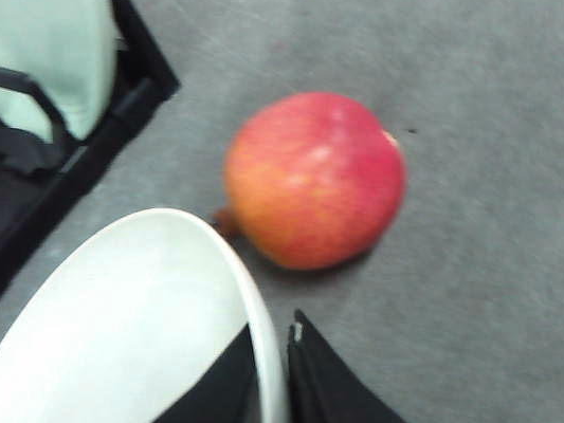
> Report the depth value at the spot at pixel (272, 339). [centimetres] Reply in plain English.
The z-distance from the camera to the spot at pixel (272, 339) is 10.0 cm.
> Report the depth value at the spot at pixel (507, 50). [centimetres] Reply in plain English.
The z-distance from the camera to the spot at pixel (507, 50) is 28.5 cm.
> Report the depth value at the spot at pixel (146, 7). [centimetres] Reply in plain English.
The z-distance from the camera to the spot at pixel (146, 7) is 45.0 cm.
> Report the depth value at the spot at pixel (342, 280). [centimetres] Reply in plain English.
The z-distance from the camera to the spot at pixel (342, 280) is 23.2 cm.
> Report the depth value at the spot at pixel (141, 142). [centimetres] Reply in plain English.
The z-distance from the camera to the spot at pixel (141, 142) is 33.9 cm.
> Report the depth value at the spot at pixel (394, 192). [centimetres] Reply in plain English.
The z-distance from the camera to the spot at pixel (394, 192) is 20.1 cm.
